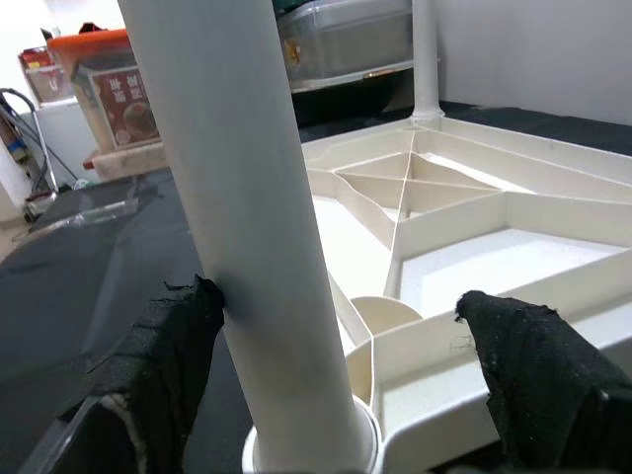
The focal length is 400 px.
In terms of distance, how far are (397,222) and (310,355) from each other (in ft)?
0.776

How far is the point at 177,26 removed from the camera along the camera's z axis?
7.7 cm

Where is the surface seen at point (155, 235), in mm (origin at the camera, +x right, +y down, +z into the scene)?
(-195, 0, 481)

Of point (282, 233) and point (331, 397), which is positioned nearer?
point (282, 233)

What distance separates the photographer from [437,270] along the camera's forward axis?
32.1 cm

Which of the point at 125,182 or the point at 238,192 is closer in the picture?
the point at 238,192

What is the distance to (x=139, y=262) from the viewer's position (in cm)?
42.1

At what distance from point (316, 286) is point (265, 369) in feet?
0.088

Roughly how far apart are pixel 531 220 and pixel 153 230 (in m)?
0.413

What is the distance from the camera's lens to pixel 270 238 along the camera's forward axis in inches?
3.70

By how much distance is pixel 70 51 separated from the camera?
37.21 inches

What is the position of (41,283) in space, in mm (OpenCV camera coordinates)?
(-285, 50, 413)

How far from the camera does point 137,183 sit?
0.712 meters

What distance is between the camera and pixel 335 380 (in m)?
0.116

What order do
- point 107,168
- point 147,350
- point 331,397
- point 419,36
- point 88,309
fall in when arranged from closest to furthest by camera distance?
point 147,350, point 331,397, point 88,309, point 419,36, point 107,168

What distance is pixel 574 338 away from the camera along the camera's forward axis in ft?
0.233

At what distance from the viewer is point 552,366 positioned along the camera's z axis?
0.069 m

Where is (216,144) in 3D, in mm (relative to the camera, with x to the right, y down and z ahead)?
(-22, -19, 85)

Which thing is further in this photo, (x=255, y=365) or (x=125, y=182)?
(x=125, y=182)

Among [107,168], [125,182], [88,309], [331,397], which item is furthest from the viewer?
[107,168]

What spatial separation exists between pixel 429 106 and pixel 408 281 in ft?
1.350

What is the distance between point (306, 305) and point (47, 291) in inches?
15.55

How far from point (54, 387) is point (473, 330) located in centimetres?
28.7
